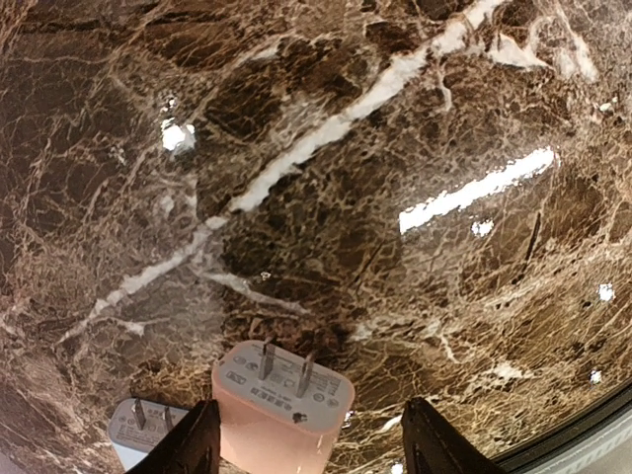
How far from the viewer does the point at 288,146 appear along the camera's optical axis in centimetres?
8.6

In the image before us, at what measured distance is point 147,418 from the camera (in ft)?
0.395

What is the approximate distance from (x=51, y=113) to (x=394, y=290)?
12.3 cm

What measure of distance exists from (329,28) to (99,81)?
66mm

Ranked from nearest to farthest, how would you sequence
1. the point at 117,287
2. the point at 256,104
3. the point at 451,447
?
the point at 451,447 → the point at 256,104 → the point at 117,287

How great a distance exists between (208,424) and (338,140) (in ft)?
0.273

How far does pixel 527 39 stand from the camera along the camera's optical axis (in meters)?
0.071

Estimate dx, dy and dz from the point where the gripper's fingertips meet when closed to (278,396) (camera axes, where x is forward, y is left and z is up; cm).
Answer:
(0.0, 1.1, 0.7)

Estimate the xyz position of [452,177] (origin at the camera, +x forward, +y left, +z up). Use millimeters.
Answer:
(89, -41, 17)

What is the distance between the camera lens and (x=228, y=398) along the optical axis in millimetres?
90

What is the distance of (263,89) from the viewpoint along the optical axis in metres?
0.080

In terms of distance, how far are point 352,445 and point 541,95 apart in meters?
0.161

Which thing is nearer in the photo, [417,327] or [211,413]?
[211,413]

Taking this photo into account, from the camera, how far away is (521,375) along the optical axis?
124mm

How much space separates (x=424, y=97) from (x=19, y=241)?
0.148 meters

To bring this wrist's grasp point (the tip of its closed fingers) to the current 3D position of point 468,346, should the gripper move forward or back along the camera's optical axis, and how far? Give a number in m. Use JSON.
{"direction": "forward", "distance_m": 0.022}

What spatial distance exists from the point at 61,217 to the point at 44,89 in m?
0.043

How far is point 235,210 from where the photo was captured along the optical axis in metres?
0.093

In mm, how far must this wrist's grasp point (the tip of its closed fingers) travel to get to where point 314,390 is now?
9

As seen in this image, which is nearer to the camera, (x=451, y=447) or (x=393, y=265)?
(x=451, y=447)

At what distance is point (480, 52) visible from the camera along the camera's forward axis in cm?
7.4

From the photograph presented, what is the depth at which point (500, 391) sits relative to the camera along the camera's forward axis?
0.416 ft

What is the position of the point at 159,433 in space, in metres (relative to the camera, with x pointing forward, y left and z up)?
(0.115, 0.061, -0.080)

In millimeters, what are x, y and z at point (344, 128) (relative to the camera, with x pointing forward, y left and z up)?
(84, -9, 28)

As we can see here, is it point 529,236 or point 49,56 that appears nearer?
point 49,56

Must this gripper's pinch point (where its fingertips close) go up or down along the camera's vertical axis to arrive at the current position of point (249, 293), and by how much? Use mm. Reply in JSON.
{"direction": "up", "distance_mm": 37}

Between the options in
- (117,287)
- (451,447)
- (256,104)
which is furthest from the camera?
(117,287)
